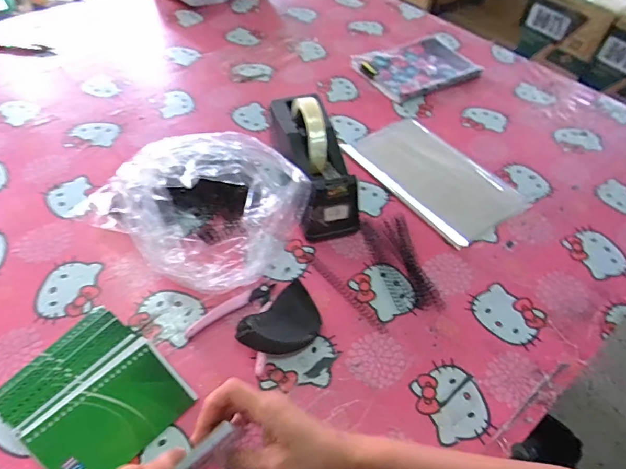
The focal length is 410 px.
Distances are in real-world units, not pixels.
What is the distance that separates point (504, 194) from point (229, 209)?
1.321 ft

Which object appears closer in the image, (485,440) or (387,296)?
(485,440)

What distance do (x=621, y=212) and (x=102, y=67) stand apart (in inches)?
36.49

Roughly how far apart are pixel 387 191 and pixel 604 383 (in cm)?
117.7

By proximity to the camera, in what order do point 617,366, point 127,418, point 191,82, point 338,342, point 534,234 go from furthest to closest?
point 617,366 → point 191,82 → point 534,234 → point 338,342 → point 127,418

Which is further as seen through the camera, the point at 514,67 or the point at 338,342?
the point at 514,67

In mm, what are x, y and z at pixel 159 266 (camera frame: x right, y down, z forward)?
(-180, 40, 475)

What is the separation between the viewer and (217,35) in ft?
3.071

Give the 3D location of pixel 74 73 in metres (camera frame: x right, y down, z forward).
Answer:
(-0.449, -0.295, 0.800)

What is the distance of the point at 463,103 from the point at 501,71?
0.175 metres

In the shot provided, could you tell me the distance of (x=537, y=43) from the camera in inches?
59.22

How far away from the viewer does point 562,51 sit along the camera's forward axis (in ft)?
4.743

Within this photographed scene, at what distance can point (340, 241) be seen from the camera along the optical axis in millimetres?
563

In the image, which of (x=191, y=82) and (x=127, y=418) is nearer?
(x=127, y=418)

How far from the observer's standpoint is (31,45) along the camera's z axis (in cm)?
85.8

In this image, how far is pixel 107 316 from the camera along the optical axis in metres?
0.420

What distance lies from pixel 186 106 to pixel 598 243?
2.247 ft

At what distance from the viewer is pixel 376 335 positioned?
1.541 feet

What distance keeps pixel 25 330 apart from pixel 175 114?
17.10 inches

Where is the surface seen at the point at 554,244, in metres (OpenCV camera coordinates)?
(0.338, 0.018, 0.585)

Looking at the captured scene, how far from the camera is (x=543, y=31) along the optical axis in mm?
1487

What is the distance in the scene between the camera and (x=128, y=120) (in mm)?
715

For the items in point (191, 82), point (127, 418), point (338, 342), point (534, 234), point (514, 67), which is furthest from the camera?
point (514, 67)
